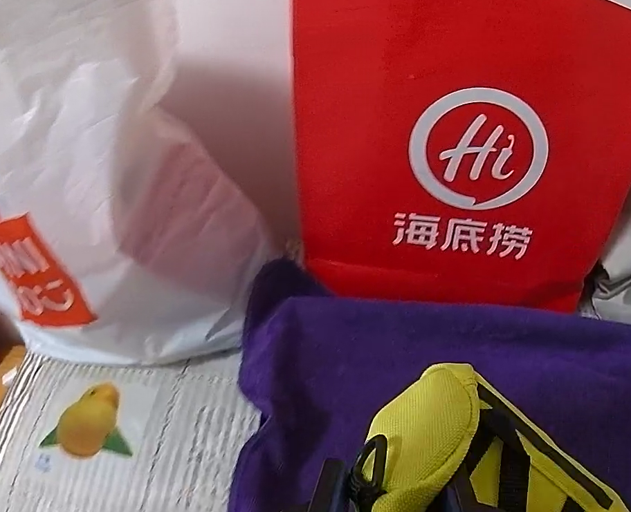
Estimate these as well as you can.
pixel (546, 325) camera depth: 29.1cm
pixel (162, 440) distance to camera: 26.5cm
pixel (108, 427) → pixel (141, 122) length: 21.3cm
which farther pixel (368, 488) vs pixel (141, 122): Pixel (141, 122)
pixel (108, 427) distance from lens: 27.4cm
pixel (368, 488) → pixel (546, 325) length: 25.3cm
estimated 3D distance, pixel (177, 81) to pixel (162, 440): 29.6cm
